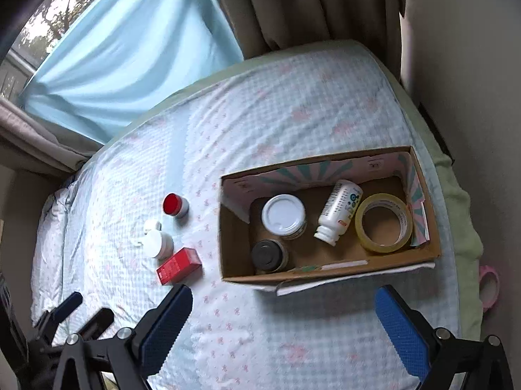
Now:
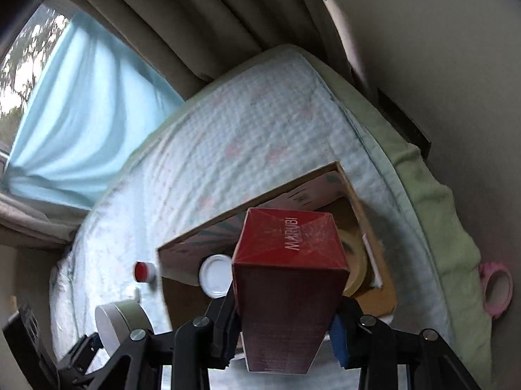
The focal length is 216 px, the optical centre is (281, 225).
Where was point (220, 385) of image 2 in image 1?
[240, 331]
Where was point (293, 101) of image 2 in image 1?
[362, 91]
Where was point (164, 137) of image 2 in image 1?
[222, 85]
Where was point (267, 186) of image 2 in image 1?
[333, 150]
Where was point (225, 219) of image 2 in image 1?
[308, 163]
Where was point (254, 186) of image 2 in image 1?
[320, 148]
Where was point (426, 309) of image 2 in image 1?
[443, 277]
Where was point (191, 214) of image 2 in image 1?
[246, 159]
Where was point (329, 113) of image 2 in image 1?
[392, 111]
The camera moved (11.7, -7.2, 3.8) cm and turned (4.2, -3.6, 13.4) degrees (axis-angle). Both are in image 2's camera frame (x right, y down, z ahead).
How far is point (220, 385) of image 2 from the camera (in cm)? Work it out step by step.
Same point in image 1: (240, 331)
Lens distortion: too large to triangulate
Depth ≈ 32.5 cm
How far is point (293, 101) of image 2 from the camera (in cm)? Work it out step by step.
Same point in image 1: (362, 91)
Lens distortion: too large to triangulate
Depth ≈ 39.1 cm
